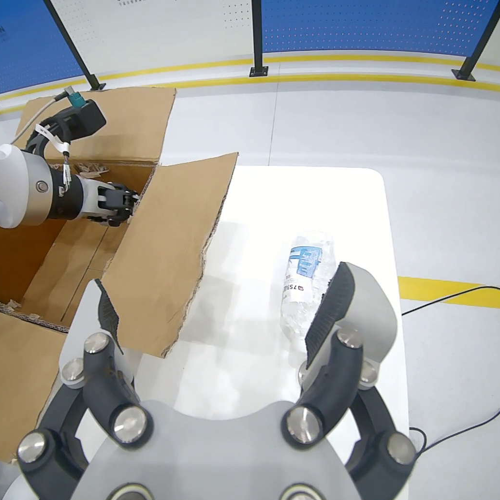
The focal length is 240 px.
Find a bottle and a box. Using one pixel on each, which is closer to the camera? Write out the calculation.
Bottle: at (310, 268), depth ≈ 34.2 cm
Box: at (3, 297), depth ≈ 41.2 cm
Compare the depths: 34.2 < 41.2
Answer: bottle
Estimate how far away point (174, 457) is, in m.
0.052
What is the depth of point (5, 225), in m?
0.227
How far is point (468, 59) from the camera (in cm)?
151.3
